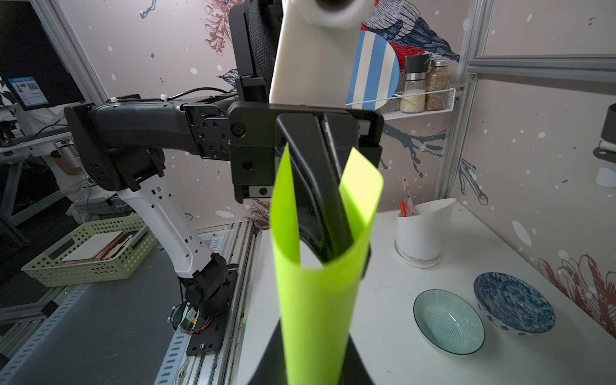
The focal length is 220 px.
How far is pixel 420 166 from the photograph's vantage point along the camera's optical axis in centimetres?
77.5

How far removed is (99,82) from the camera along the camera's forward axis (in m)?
0.570

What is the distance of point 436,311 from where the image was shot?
1.429 ft

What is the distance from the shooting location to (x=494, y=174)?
62.2cm

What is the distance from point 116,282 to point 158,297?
0.571 ft

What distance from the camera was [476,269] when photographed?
53.7 cm

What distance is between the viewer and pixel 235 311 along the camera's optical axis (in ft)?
1.724

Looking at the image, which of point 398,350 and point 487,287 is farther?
point 487,287

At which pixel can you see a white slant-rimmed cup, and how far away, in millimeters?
[419, 229], 506 millimeters

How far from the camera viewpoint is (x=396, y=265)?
22.56 inches

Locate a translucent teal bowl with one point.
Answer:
(448, 320)

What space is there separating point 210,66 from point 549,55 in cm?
77.2

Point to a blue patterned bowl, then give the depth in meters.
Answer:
[513, 303], 0.446 meters

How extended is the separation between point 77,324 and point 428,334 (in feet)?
2.675

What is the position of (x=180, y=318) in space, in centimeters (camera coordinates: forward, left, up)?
(49.8, 29.8, -27.6)

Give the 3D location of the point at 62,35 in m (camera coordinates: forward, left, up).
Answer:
(0.499, 0.571, 0.333)

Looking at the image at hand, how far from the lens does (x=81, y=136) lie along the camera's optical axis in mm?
300

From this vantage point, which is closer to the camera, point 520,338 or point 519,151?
point 520,338

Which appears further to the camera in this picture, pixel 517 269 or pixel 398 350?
pixel 517 269

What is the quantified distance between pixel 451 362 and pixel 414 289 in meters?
0.142
